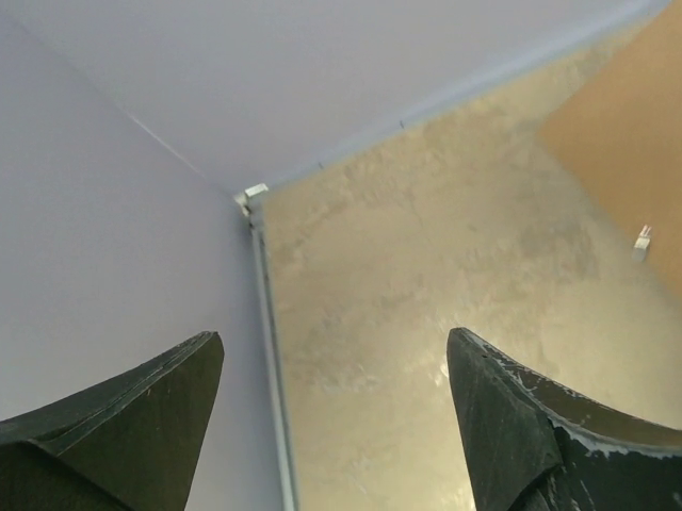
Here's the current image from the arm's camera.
[request] Estimate the distance from the camera to point (674,308). I need it in millimetres. Tell me briefly.
[reply] Looks like 422 millimetres.
[request] Has point (504,450) got more than 200 millimetres of space between it and the camera? Yes or no?
[reply] no
[request] How far is point (70,285) from me, looking through this camera, in millimetres? Tell me briefly.
[reply] Close to 408 millimetres.
[request] What's the camera depth reading for point (12,253), in millimetres? Tell me briefly.
[reply] 370 millimetres.
[request] How far does the camera sit from point (476,179), in millimetres? Tell me briefly.
[reply] It's roughly 570 millimetres from the lens.
